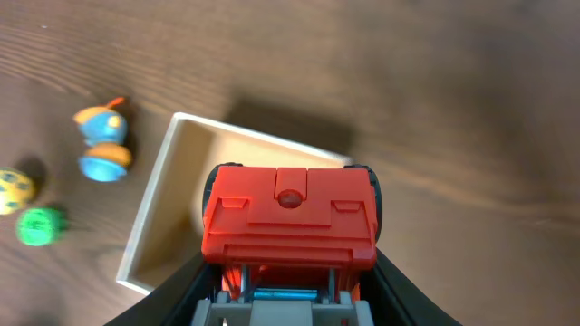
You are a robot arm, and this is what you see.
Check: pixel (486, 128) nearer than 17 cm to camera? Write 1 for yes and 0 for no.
0
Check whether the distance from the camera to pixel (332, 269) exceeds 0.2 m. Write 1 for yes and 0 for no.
0
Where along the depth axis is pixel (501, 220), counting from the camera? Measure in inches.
~13.4 in
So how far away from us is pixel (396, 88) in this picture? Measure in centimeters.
~37.5 cm
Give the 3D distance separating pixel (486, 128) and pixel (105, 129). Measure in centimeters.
~48.2 cm
